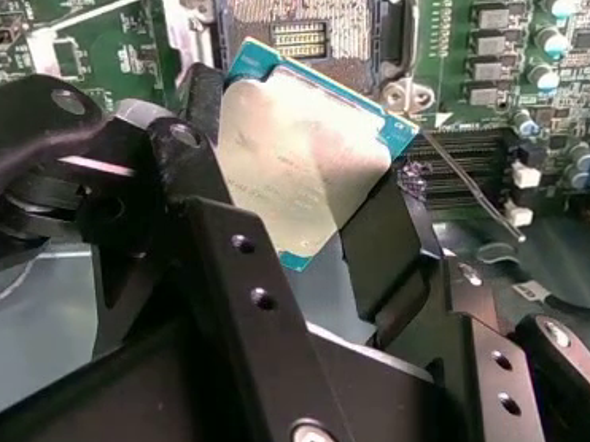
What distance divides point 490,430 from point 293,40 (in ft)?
0.579

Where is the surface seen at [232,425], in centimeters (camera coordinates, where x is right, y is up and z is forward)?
(-0.7, -2.1, 6.7)

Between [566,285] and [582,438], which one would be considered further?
[566,285]

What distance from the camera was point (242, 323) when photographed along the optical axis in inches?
2.92

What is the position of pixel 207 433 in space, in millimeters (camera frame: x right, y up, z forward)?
(-9, -23, 68)

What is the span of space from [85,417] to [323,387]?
0.085 ft

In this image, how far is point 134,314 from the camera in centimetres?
9.9

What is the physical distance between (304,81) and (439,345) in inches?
2.48

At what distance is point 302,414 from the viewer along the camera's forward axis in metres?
0.067

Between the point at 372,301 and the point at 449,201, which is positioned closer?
the point at 372,301

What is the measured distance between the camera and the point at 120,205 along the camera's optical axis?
109mm

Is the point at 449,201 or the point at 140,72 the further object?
the point at 449,201

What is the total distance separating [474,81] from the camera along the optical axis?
0.244 m

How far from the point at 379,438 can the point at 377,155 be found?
78mm

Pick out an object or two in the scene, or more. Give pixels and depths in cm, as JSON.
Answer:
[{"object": "cpu", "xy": [302, 158], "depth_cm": 14.4}]

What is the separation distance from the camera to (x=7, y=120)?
0.295 ft

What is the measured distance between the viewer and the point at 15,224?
0.101 m

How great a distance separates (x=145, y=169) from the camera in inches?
4.30
